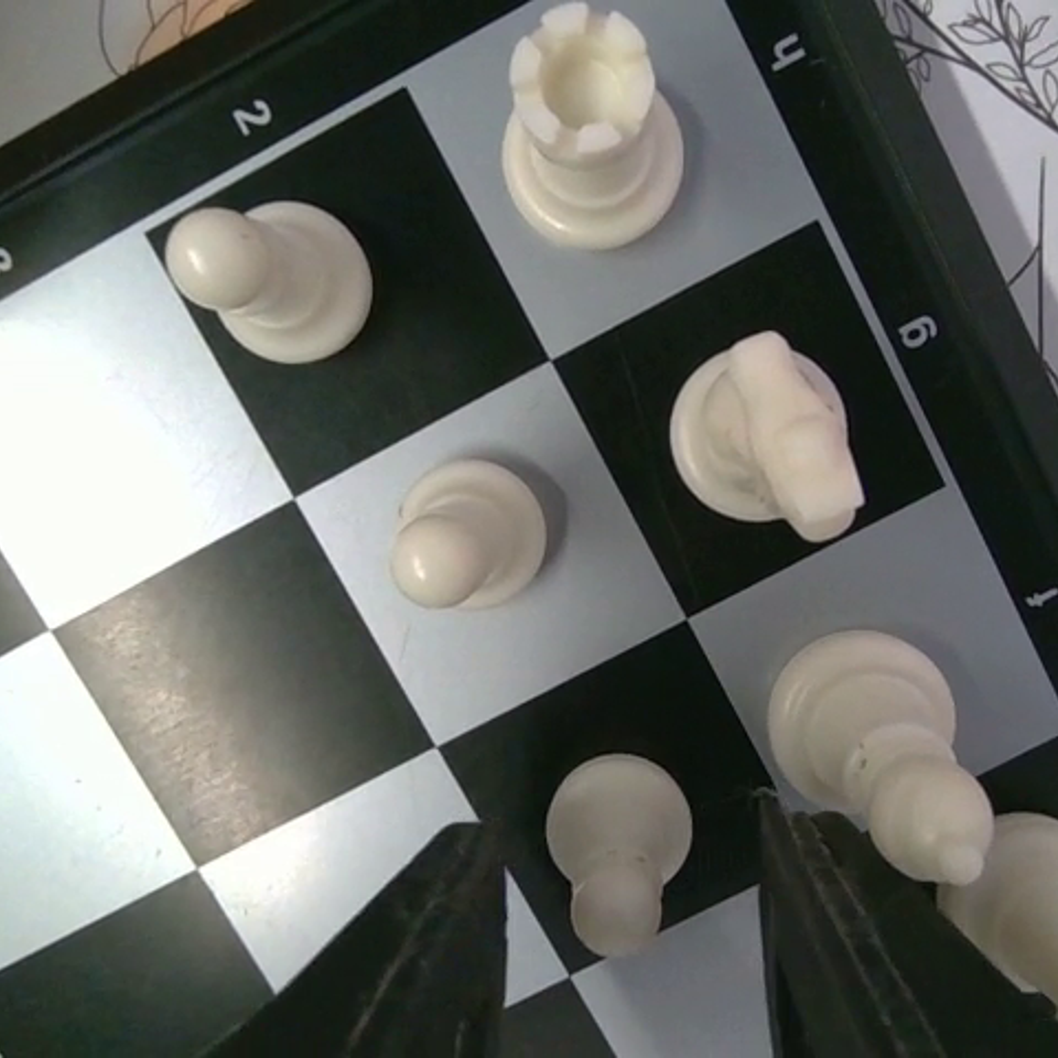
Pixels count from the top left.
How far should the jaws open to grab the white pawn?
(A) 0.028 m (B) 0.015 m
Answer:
B
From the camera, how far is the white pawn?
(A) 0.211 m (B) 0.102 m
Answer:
B
